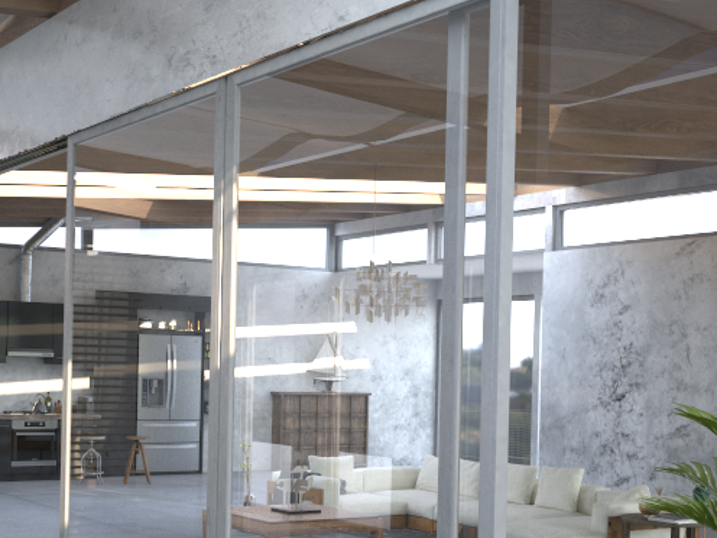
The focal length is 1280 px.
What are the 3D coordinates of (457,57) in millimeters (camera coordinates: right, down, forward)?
(317, -671, 4149)

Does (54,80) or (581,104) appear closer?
(581,104)

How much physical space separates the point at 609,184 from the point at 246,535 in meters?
2.30

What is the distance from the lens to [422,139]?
4.28 meters

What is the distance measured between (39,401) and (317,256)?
1261 cm

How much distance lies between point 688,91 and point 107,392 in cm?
382

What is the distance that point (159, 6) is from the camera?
19.9 feet

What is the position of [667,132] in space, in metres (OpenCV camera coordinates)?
(0.83, -0.37, 3.48)

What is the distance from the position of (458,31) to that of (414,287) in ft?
2.73

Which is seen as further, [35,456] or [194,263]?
[35,456]

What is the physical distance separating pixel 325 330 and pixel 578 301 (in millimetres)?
1259

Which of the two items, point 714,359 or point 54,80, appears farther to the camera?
point 54,80

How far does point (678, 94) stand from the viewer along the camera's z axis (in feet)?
11.3

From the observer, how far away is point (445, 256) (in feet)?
13.6

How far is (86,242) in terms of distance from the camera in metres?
6.75

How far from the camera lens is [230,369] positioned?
532 cm

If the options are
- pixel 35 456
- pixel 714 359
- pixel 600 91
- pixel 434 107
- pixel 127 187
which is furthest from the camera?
pixel 35 456

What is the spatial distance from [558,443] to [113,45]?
3685 millimetres

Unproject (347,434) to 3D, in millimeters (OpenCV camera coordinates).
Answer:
(-39, 591, 4548)

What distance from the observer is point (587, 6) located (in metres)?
3.78

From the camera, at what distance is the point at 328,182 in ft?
15.6

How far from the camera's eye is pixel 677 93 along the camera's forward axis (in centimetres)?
346

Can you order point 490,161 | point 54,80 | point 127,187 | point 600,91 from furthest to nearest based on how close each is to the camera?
1. point 54,80
2. point 127,187
3. point 490,161
4. point 600,91
